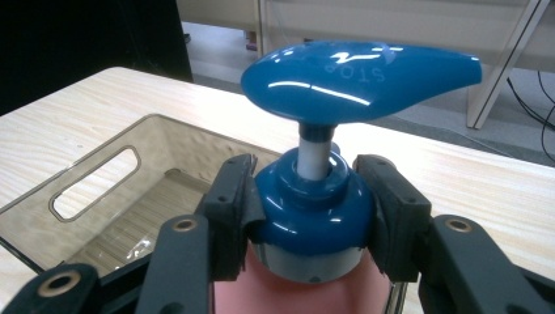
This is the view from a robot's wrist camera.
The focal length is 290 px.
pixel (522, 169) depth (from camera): 0.32 meters.
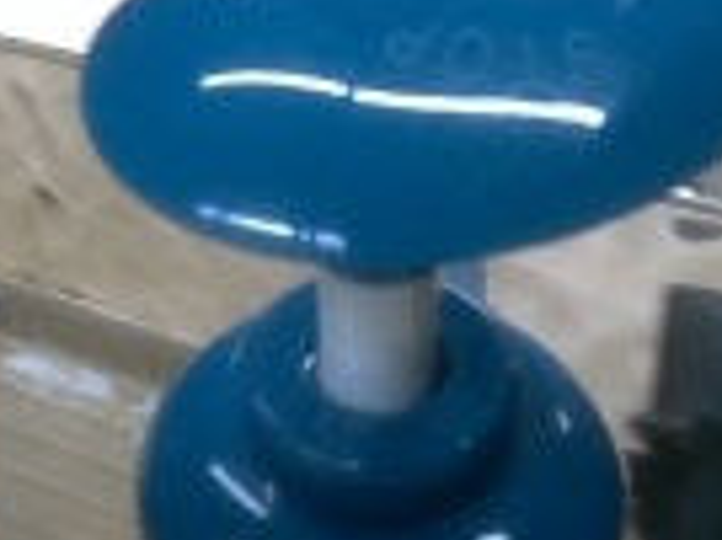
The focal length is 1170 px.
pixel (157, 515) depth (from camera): 0.08 meters.
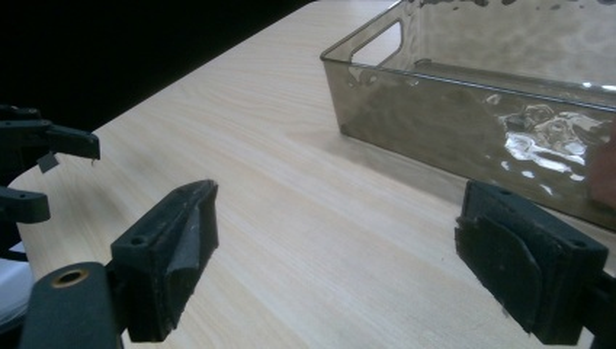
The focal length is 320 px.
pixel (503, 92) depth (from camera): 0.16 meters.
